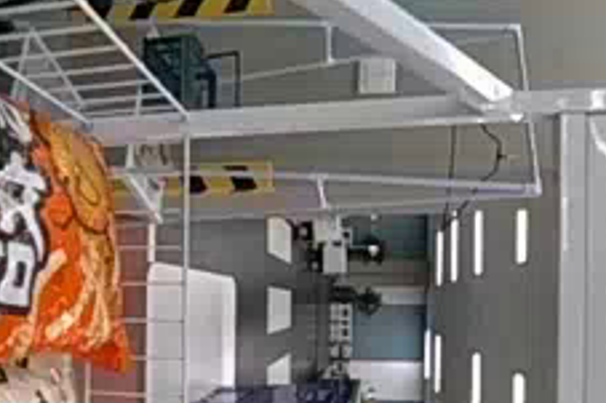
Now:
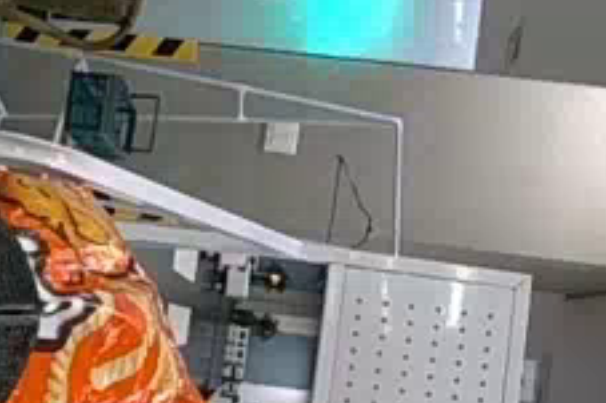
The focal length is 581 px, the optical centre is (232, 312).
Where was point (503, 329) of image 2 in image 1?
out of view
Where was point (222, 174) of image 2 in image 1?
hidden
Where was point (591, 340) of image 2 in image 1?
out of view
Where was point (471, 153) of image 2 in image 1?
out of view
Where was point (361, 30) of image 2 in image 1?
out of view
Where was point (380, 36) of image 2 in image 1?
out of view
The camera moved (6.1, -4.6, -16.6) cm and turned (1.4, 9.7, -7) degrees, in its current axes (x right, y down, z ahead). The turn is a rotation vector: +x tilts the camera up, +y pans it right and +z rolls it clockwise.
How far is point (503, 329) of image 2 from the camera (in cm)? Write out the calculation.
Match in image 1: out of view, so can't triangulate
Depth ≈ 55.2 cm
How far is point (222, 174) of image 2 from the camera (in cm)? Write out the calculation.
Match in image 1: hidden, so can't triangulate
Depth ≈ 221.0 cm
